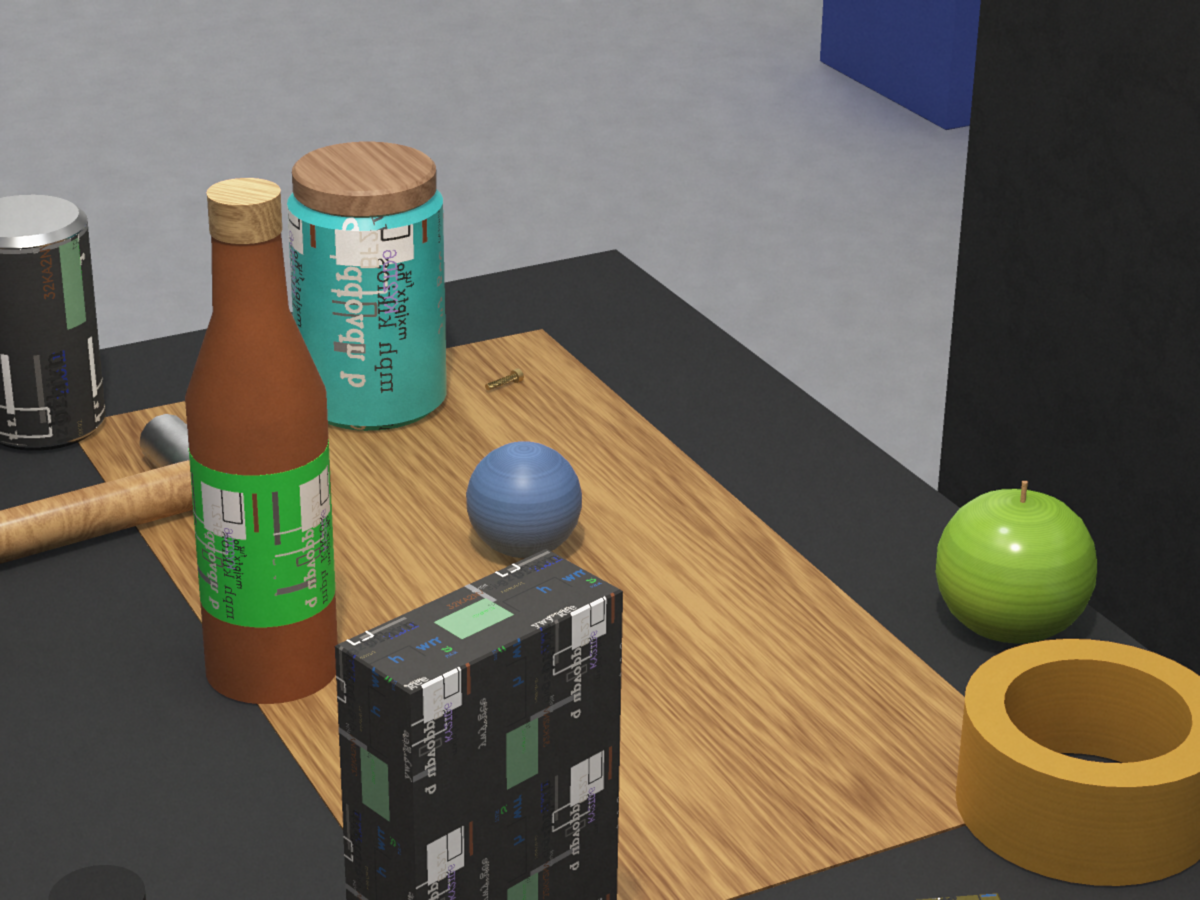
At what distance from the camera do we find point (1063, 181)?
1.564 m

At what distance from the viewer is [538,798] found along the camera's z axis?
834mm

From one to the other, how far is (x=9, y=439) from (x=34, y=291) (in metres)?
0.088

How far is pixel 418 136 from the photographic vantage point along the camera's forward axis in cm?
422.9

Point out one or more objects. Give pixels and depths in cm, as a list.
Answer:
- hammer (107, 499): 118.8 cm
- bolt (513, 377): 135.6 cm

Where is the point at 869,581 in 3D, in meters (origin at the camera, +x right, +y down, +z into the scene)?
(0.131, 0.064, 1.175)

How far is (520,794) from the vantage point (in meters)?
0.827

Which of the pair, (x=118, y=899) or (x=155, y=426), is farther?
(x=155, y=426)

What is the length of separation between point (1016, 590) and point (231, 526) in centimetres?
35.0

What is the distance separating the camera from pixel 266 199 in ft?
3.225

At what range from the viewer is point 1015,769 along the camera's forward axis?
37.73 inches

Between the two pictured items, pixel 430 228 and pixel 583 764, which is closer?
pixel 583 764

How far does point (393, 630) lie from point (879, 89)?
3760 millimetres

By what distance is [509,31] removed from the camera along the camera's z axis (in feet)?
15.600

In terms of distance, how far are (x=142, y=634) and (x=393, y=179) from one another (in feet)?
0.925

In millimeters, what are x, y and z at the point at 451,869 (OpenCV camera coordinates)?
(-50, 141, 815)

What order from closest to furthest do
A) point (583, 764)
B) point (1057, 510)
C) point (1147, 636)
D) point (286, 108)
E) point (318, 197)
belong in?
point (583, 764)
point (1057, 510)
point (318, 197)
point (1147, 636)
point (286, 108)

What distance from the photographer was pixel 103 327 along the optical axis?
138.37 inches
